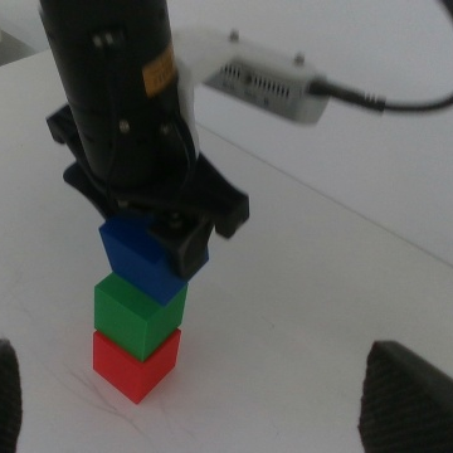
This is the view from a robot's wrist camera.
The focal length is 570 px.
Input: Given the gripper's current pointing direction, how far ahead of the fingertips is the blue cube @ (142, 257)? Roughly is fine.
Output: The blue cube @ (142, 257) is 23 centimetres ahead.
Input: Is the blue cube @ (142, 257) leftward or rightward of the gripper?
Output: Pretty sure it's left.
